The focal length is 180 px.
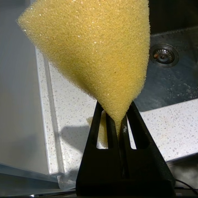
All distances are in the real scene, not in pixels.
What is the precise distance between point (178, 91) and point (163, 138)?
351 mm

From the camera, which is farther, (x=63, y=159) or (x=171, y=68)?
(x=171, y=68)

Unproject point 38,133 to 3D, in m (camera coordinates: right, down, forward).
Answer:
(-0.088, 0.049, 0.258)

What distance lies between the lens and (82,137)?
1.092 ft

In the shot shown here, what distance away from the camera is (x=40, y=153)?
9.77 inches

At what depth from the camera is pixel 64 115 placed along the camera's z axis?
34.7 cm

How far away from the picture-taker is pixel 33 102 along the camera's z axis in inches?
10.47

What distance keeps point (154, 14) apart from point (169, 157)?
555 millimetres

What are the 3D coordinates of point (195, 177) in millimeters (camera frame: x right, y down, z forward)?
(598, 488, 1083)

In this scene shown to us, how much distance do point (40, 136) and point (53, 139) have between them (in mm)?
30

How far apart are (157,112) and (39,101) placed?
22.2 centimetres

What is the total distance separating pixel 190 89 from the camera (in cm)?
62.7

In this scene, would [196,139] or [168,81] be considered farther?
[168,81]

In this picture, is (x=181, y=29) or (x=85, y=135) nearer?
(x=85, y=135)

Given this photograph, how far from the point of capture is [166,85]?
0.63m

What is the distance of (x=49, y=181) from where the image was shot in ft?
0.90

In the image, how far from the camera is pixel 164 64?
0.68m

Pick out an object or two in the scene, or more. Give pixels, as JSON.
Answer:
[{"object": "yellow sponge", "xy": [94, 46]}]
